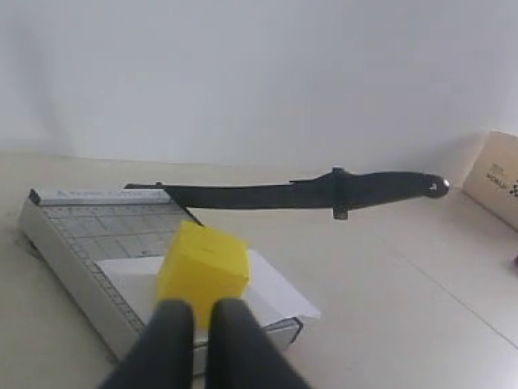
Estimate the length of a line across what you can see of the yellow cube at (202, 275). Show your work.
Real span ≈ 6.7 cm
Edges: (166, 257), (240, 294)
Apparent span = √((240 - 166)² + (294 - 257)²) = 83 px
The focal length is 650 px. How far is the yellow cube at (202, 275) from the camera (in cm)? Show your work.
Distance from the camera = focal length × real span / apparent span = 650 × 6.7 / 83 = 52.5 cm
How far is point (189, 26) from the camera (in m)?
0.791
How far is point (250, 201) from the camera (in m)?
0.653
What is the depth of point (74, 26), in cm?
70.2
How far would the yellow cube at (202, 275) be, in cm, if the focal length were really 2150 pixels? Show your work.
Distance from the camera = focal length × real span / apparent span = 2150 × 6.7 / 83 = 173.6 cm
